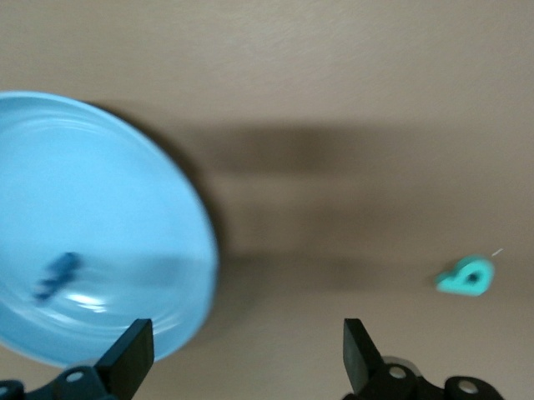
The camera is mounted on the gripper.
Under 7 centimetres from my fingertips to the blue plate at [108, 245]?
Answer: nope
